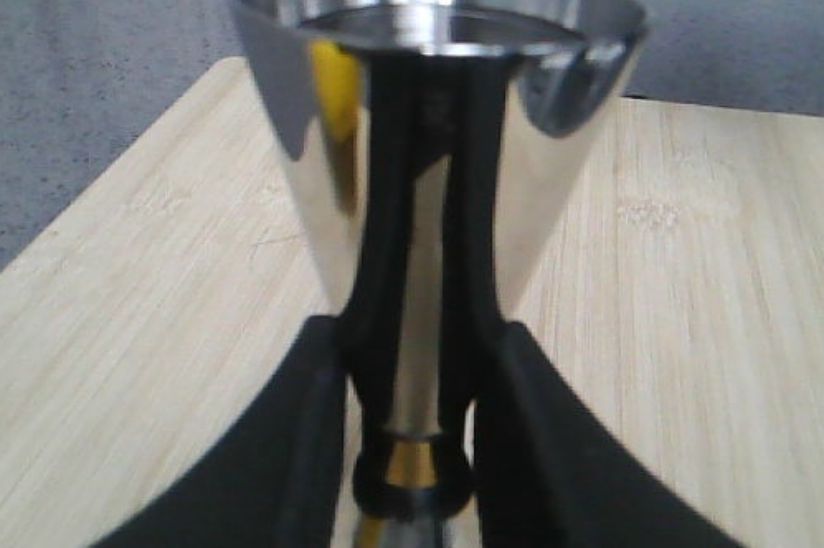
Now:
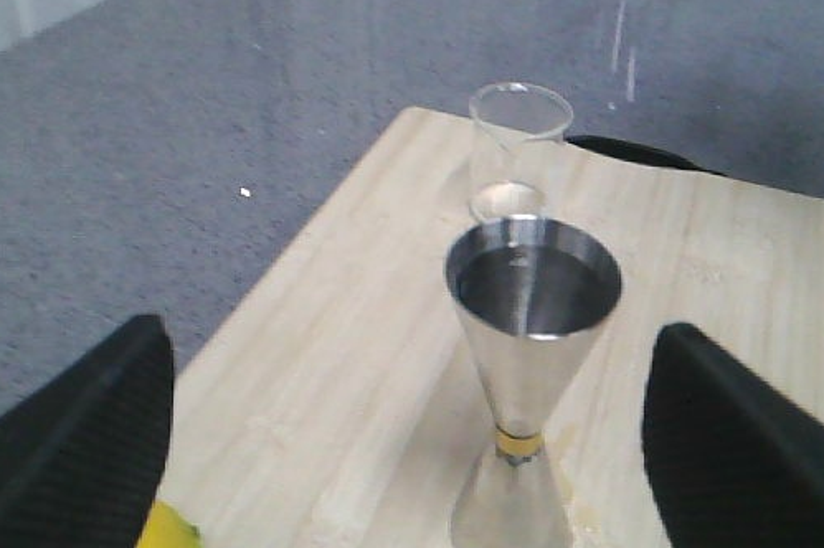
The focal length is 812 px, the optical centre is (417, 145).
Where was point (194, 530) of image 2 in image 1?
out of view
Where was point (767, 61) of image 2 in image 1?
out of view
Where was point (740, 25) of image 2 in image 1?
out of view
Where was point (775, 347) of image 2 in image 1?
[774, 304]
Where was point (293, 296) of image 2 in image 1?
[15, 330]
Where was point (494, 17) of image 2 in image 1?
out of view
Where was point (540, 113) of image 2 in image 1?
hidden
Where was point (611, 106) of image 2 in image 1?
hidden
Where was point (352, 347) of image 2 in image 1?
[114, 400]
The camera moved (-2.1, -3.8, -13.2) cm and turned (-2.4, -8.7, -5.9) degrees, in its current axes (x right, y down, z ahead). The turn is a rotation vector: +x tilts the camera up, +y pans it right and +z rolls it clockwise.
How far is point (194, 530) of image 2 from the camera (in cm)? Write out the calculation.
Same point in image 1: out of view, so can't triangulate
Estimated depth ≈ 25.3 cm
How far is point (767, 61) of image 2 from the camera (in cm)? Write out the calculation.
Same point in image 1: out of view, so can't triangulate
Estimated depth ≈ 61.4 cm
